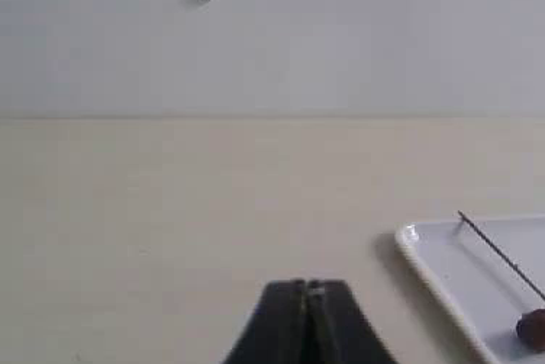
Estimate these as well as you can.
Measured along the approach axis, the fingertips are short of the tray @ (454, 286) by 339 mm.
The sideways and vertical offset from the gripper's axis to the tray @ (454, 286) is 109 mm to the right and 201 mm down.
